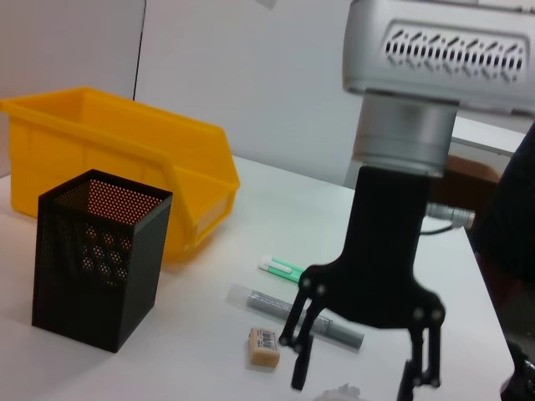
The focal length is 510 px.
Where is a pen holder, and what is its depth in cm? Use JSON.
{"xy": [98, 255], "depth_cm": 35.6}
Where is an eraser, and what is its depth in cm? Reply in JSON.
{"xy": [264, 346], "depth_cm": 40.7}
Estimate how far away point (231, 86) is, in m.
0.90
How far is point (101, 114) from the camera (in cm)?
60.8
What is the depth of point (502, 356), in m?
0.50
